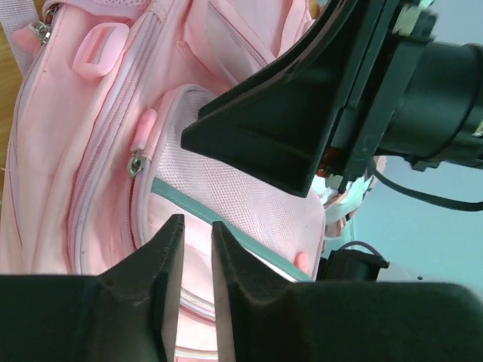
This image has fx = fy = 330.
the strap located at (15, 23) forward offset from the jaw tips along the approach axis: 13.6 cm.
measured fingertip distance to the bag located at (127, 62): 10.0 cm.
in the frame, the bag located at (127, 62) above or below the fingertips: Above.
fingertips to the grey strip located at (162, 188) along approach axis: 3.9 cm.
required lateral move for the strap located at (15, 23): Left.
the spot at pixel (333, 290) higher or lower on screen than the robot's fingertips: Lower.
